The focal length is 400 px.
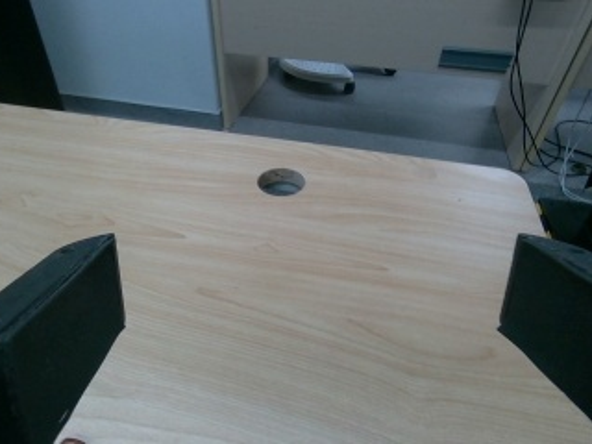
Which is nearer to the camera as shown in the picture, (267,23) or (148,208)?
(148,208)

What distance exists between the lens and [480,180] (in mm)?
434

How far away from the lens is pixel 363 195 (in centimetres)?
40.7

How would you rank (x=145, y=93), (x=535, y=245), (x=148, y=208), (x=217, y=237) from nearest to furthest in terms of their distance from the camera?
(x=535, y=245) → (x=217, y=237) → (x=148, y=208) → (x=145, y=93)

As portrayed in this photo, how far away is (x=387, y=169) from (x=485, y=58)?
1.105m

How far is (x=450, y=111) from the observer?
1.859m

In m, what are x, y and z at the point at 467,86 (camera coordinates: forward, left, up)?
(2.086, -0.869, 0.693)

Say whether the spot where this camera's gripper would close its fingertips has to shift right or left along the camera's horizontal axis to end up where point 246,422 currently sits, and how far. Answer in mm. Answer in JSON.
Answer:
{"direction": "left", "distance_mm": 32}

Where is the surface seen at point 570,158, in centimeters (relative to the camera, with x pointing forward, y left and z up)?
(154.1, -102.0, 23.8)

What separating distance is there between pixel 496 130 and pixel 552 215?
56.3cm

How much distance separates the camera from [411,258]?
345mm

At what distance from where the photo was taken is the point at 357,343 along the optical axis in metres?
0.281

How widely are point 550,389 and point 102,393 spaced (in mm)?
283

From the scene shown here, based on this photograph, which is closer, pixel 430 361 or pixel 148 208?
pixel 430 361

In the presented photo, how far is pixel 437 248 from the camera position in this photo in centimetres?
35.3

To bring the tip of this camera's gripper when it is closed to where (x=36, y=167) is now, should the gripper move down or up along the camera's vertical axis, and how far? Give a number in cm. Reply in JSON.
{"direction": "up", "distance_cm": 6.7}

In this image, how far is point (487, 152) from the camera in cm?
160.5

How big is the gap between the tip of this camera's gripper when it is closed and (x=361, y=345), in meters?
0.189

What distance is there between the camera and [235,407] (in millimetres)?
243

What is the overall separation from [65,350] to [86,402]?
0.719 ft

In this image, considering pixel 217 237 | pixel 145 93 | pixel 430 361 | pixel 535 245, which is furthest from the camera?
pixel 145 93

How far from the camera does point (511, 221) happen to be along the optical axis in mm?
385

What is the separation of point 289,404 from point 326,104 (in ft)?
5.823

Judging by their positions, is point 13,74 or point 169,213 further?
point 13,74

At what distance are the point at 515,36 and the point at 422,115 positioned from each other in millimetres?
588

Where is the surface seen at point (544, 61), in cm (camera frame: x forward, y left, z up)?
(127.3, -76.6, 49.4)

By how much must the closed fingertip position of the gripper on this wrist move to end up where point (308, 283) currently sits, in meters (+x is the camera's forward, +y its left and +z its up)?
(0.206, -0.006, -0.042)
